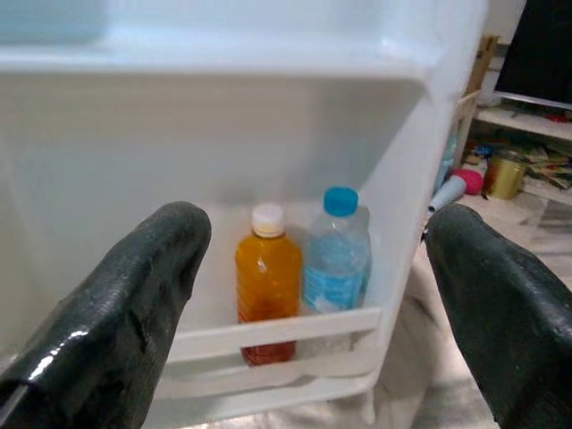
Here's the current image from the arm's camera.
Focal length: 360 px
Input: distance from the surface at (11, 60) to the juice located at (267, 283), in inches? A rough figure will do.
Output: 10
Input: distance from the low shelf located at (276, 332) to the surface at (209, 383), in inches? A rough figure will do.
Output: 4
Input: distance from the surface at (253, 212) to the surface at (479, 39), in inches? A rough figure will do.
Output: 8
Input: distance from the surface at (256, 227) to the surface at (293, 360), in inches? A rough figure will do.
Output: 6
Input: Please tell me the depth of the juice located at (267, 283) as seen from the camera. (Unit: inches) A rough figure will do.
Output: 13
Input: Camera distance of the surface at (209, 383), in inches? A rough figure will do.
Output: 14
